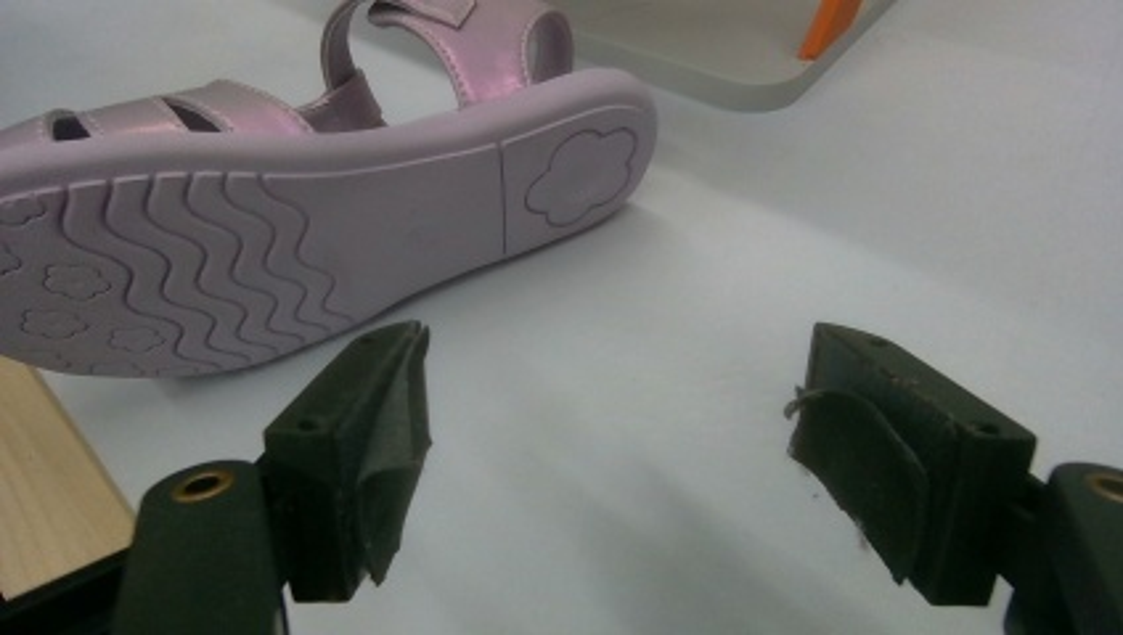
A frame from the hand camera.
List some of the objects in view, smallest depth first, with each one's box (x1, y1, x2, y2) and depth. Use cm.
1. pink sandal: [0, 0, 657, 376]; 12.6 cm
2. white plastic tray: [551, 0, 893, 111]; 24.6 cm

